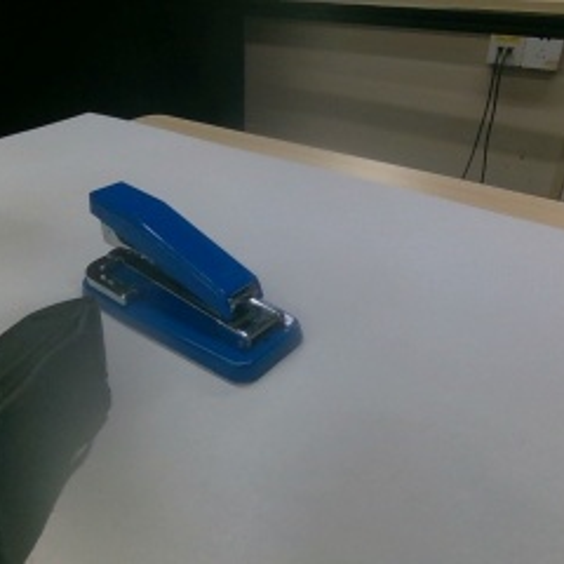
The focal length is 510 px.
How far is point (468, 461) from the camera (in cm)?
20.0
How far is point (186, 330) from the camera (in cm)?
25.6
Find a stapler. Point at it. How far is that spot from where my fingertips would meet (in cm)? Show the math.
Where the fingertips would meet: at (335, 311), depth ~ 11.2 cm
Stapler: at (170, 285), depth ~ 26.7 cm
Ahead = object depth - fingertip depth = 26.7 - 11.2 = 15.5 cm
Right of the fingertips ~ -7.4 cm
Down from the fingertips ~ -0.4 cm
Straight-line distance = sqrt(ahead**2 + right**2 + down**2) = sqrt(15.5**2 + (-7.4)**2 + (-0.4)**2) = 17.2 cm
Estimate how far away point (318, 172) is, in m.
0.46
